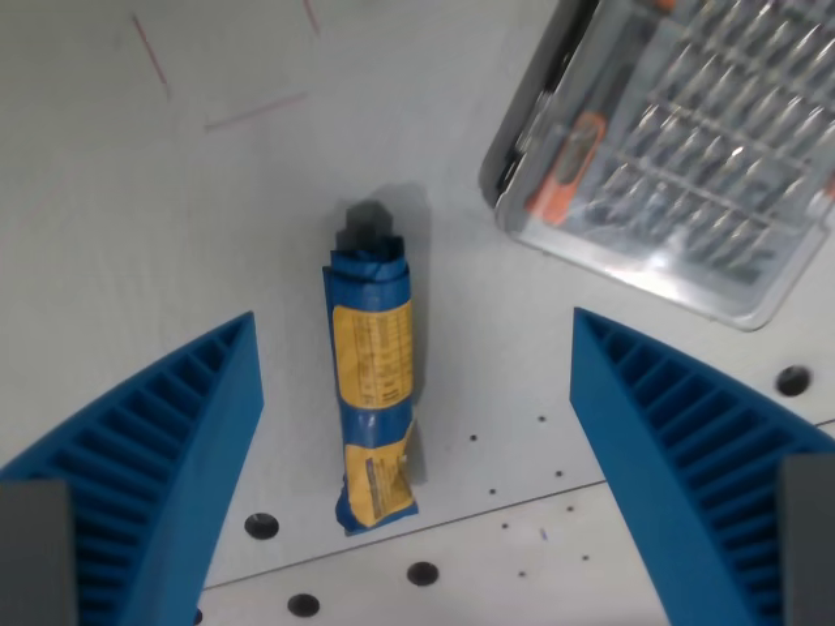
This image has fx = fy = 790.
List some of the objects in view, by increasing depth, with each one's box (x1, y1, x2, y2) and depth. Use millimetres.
1. clear plastic toolbox: [481, 0, 835, 330]; 319 mm
2. blue yellow wrapped tube: [324, 237, 418, 535]; 324 mm

